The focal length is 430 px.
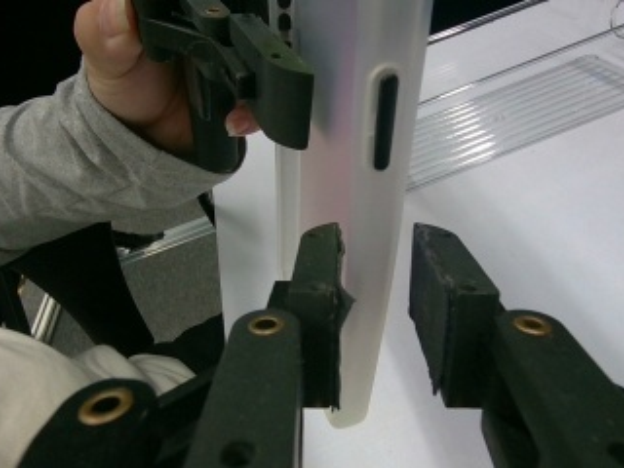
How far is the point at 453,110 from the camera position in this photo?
39.9 centimetres

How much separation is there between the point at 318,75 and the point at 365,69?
25mm

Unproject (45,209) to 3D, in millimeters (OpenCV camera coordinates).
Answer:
(-183, -17, 304)

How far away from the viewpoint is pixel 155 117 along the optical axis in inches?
9.00

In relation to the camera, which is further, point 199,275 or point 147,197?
point 199,275

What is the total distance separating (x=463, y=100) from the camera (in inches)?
15.93

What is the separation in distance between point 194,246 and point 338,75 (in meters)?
1.456

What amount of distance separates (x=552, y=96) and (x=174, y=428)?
414 mm

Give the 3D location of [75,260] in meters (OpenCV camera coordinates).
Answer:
(-0.243, 0.027, 0.453)

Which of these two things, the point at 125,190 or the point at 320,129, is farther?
the point at 125,190

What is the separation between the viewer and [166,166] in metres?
0.252

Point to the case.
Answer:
(357,117)

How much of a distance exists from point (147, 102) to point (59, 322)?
52.44 inches

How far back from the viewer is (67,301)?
48.3 cm

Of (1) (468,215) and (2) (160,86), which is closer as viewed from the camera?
(2) (160,86)

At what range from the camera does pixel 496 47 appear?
45.7 centimetres

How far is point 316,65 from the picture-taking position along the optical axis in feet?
0.376

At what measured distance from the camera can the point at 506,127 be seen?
356mm
